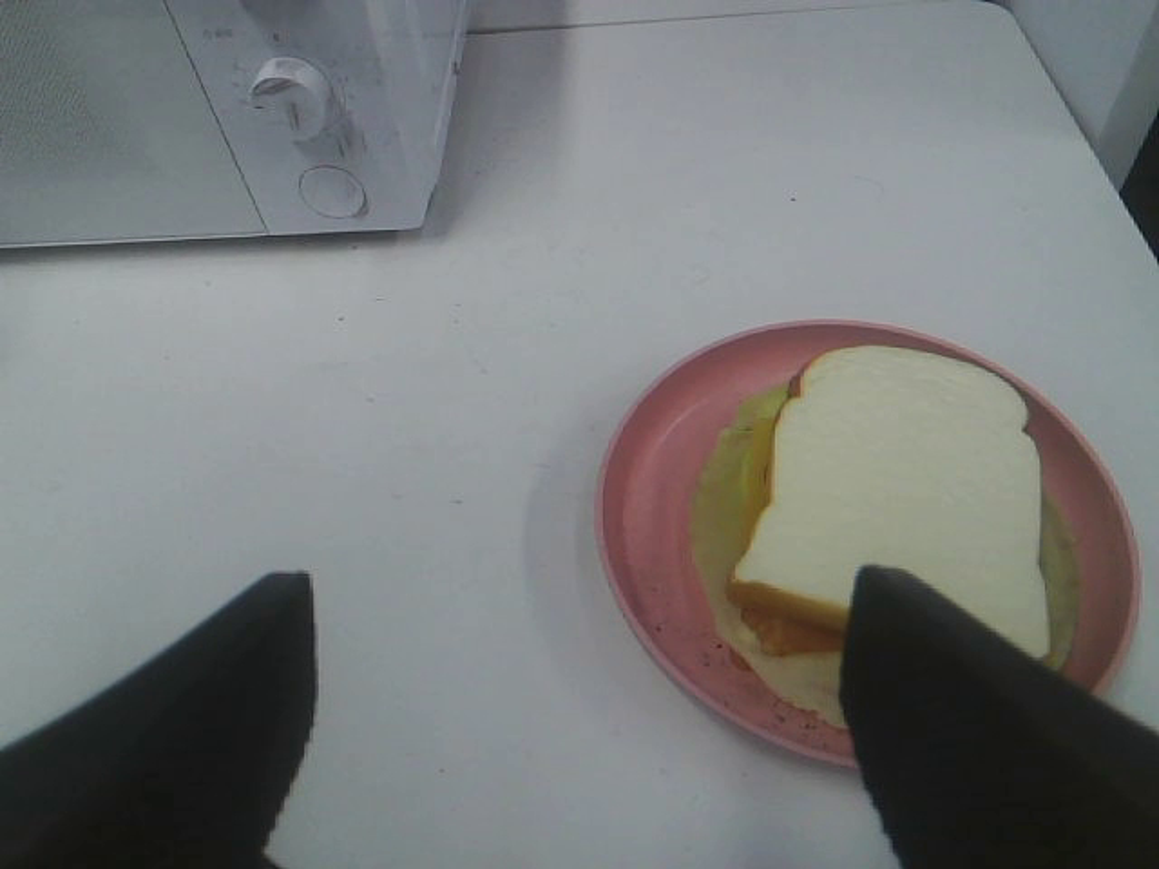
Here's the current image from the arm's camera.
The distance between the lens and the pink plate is 16 in.
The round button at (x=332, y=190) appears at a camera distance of 20 in.
